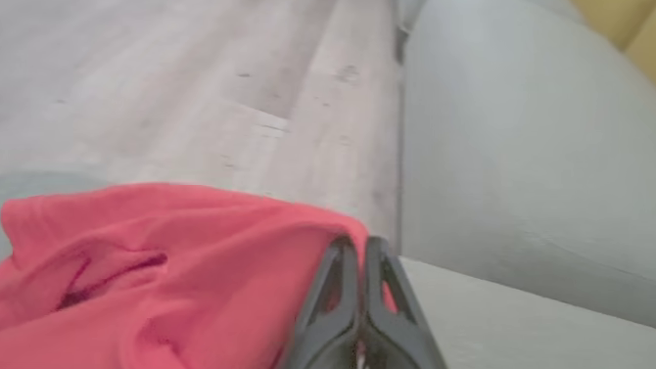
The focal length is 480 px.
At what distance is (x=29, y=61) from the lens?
1.041 m

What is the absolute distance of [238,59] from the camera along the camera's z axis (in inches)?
52.01

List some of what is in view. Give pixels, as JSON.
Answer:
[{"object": "cloth", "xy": [104, 349]}]

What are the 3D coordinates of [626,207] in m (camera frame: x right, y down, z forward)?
(0.362, 0.028, 0.558)

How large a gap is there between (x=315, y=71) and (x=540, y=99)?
77.8cm

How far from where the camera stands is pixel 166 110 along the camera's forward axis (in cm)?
104.8

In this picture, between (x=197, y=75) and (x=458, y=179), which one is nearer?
(x=458, y=179)

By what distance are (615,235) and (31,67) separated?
110.5 centimetres

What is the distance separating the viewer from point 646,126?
0.785 metres

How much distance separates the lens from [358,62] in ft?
5.071

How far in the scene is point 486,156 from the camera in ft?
2.025

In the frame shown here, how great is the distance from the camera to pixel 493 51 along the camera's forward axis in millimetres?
888

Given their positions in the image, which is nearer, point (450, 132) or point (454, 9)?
point (450, 132)

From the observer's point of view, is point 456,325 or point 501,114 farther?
point 501,114

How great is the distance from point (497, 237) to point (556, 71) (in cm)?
48.3

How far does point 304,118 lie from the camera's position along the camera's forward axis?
1.182 metres

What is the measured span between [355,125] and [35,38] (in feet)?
2.462

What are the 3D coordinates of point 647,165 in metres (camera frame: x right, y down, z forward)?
(0.454, -0.027, 0.652)
